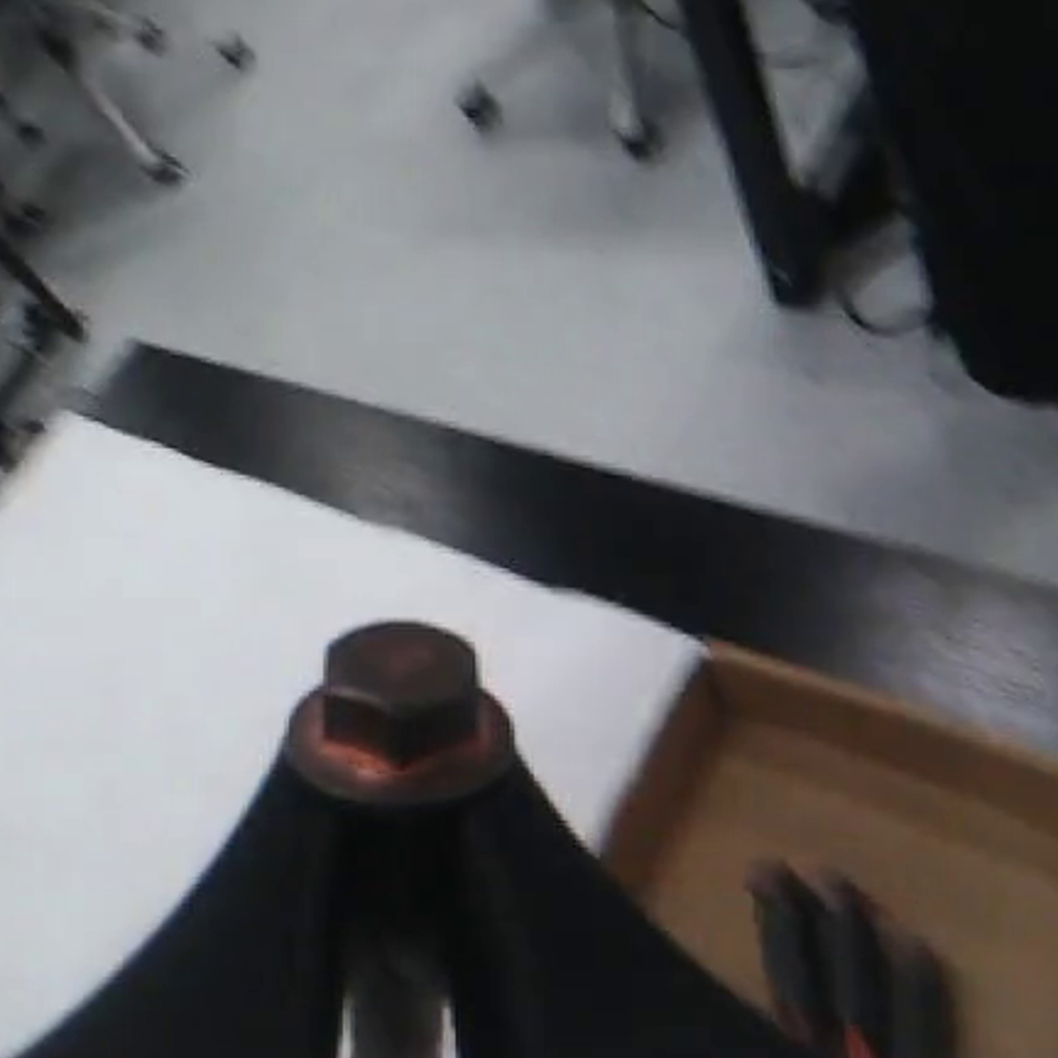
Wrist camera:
**Pushing the cardboard box at pixel (1002,855) leftward: does that bring it nearer the image centre?
(A) no
(B) yes**
(B) yes

**Pushing the cardboard box at pixel (1002,855) from its left side in the image, would it travel toward the middle or the edge of the photo?
(A) the middle
(B) the edge**
(B) the edge

